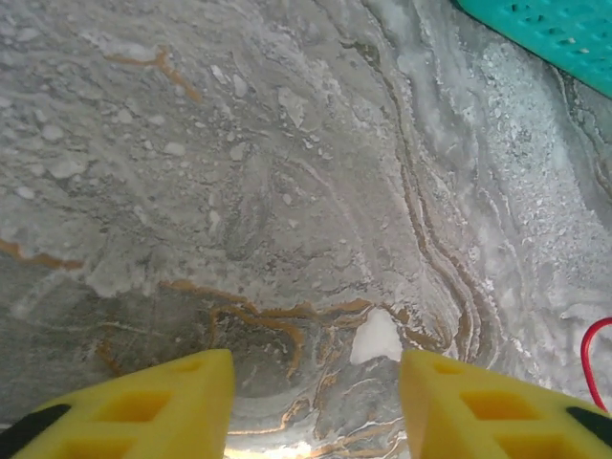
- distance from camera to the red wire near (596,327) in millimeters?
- 189 millimetres
